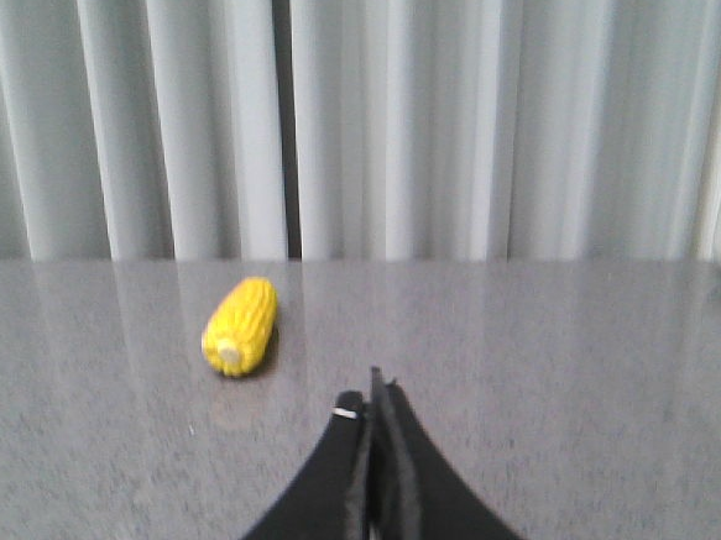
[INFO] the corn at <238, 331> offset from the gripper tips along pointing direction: 35 cm
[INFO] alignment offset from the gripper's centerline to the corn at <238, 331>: left by 11 cm / down by 15 cm
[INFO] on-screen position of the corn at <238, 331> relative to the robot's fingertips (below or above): above
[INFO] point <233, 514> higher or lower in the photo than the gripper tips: lower
